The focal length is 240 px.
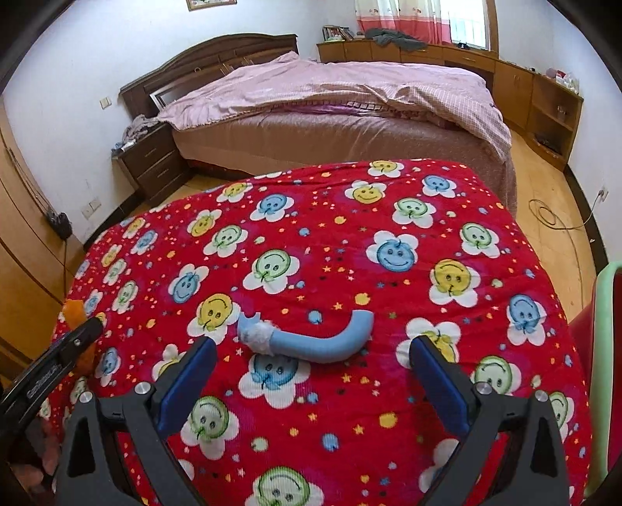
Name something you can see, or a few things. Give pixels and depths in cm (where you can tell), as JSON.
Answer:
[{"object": "cable", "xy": [552, 218]}, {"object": "bed", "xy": [331, 117], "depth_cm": 69.2}, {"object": "cloth", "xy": [311, 253], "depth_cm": 17.2}]

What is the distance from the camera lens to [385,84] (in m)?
0.60

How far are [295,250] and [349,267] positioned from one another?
0.04 m

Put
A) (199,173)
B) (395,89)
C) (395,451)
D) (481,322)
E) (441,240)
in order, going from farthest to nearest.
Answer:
(199,173) > (395,89) > (441,240) > (481,322) > (395,451)

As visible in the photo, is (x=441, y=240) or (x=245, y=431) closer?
(x=245, y=431)

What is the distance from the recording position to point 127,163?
43.73 inches

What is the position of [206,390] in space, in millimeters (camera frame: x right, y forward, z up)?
(-64, 120, -72)

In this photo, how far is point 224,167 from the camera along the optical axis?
1.21 meters

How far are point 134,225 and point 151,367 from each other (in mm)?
227

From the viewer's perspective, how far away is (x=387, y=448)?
0.290 feet

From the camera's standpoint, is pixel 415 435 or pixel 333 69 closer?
pixel 415 435

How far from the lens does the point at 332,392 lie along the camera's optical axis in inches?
4.41

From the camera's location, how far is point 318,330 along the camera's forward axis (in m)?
0.14

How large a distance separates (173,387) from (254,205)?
7.24 inches

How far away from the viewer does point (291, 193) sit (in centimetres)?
22.2

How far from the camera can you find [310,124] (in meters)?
0.73

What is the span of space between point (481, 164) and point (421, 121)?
8.44 inches

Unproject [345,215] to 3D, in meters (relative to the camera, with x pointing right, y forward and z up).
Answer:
(0.027, 0.191, 0.045)
